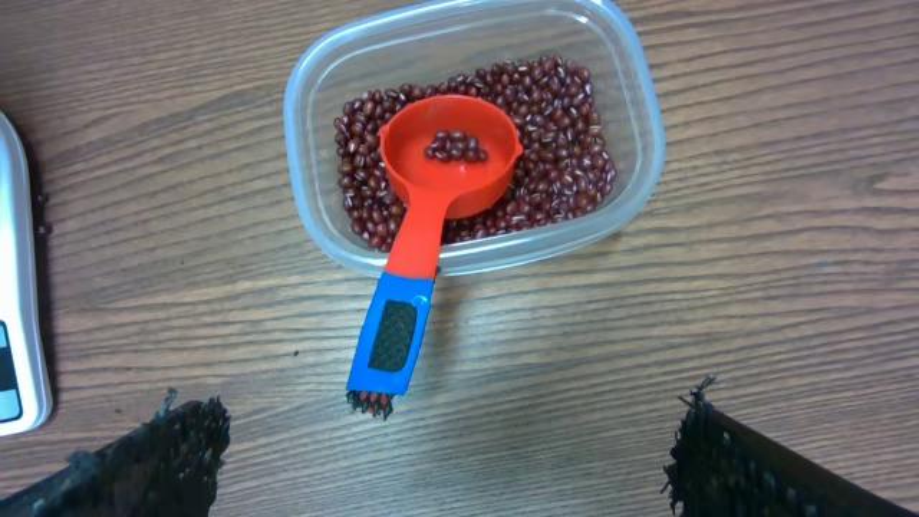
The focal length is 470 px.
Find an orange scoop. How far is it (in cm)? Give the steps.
Position in the image: (448, 193)
Edge pixels: (393, 188), (508, 183)
Apparent size = sqrt((508 - 393)^2 + (188 - 183)^2) = 115 px
True size ≈ 5.2 cm
Distance = focal length * true size / apparent size = 470 * 5.2 / 115 = 21.3 cm
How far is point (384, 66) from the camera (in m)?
0.225
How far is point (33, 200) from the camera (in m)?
0.284
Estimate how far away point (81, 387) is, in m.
0.267
